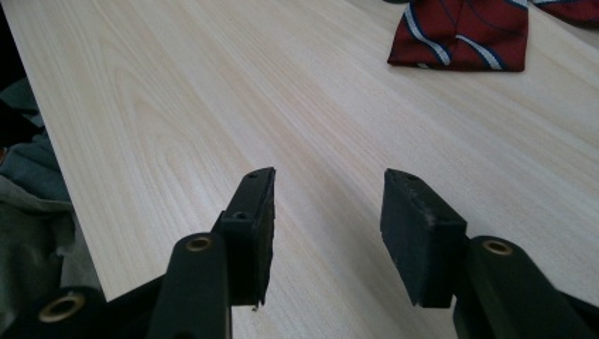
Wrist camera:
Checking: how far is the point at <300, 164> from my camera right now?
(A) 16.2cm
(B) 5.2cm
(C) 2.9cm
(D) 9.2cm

A

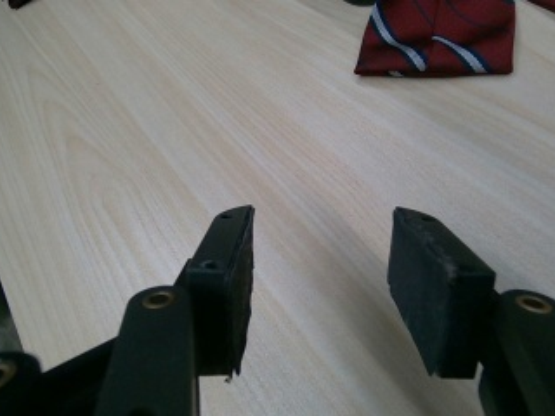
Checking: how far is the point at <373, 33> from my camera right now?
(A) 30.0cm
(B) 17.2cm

B

